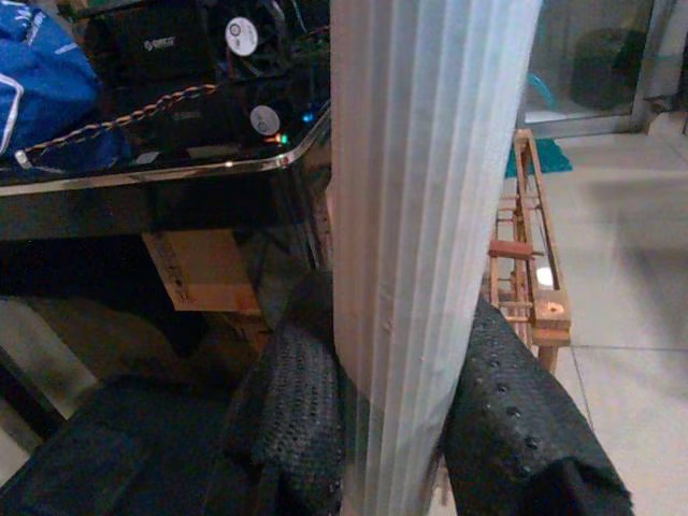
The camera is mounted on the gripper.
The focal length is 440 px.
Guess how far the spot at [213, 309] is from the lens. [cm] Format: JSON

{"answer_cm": 67.0}

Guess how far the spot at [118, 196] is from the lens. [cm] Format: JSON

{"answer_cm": 43.7}

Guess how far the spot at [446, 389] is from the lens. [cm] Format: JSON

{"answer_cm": 6.6}

